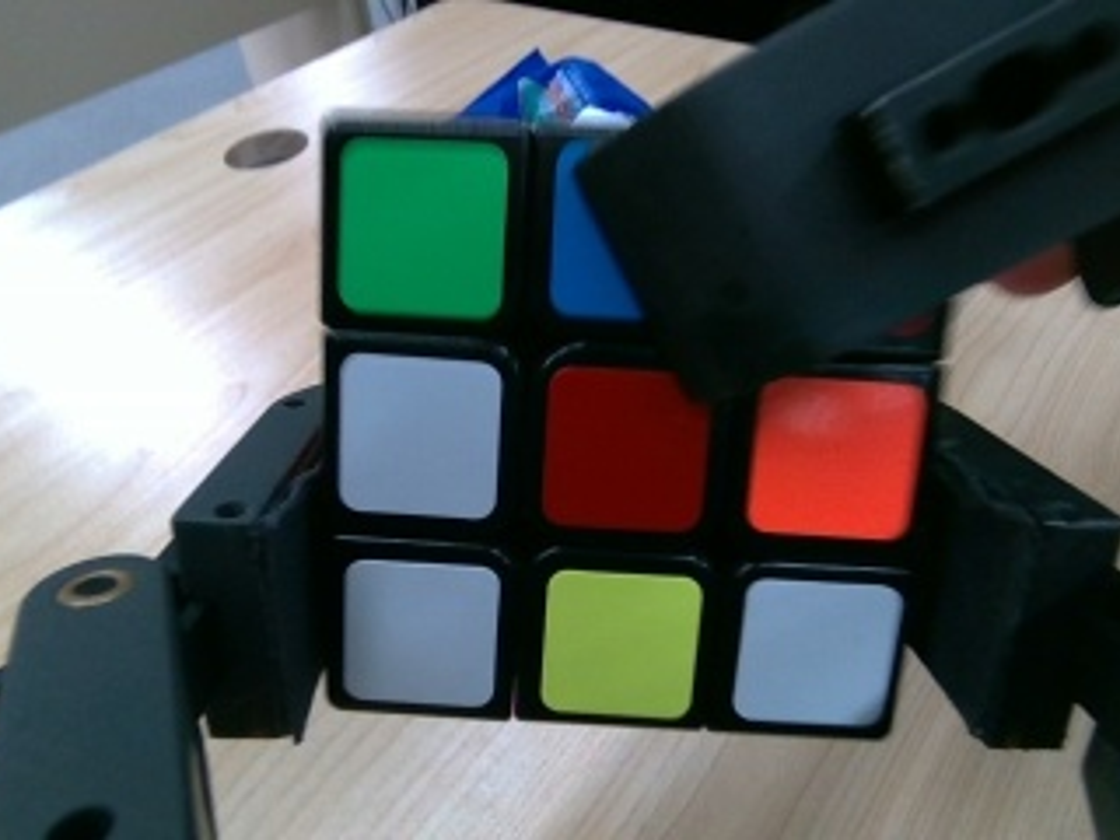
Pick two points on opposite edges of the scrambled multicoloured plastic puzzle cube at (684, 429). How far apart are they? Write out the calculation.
Real span ~ 5.9 cm
Endpoints: (327, 410), (925, 442)
Span in pixels = sqrt((925 - 327)**2 + (442 - 410)**2) = 599 px
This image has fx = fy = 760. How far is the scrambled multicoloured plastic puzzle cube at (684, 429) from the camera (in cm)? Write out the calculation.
Depth = focal length * real span / span in pixels = 760 * 5.9 / 599 = 7.5 cm
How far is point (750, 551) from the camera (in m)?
0.077
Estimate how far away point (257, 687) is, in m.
0.075
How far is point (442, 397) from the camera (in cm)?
7.5
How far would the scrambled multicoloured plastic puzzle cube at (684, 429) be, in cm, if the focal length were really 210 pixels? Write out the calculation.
Depth = focal length * real span / span in pixels = 210 * 5.9 / 599 = 2.1 cm
